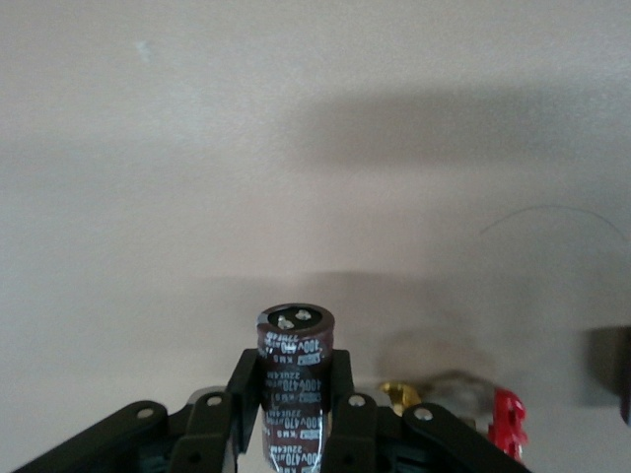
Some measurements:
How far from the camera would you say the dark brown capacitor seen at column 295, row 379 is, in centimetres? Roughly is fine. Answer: about 14 cm
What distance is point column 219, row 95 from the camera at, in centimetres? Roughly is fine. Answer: about 18 cm
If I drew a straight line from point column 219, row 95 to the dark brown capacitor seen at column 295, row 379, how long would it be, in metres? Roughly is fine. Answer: about 0.13 m
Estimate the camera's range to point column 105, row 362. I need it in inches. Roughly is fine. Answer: about 9 in
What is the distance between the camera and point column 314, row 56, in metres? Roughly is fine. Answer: about 0.17 m
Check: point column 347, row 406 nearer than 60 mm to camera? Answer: no
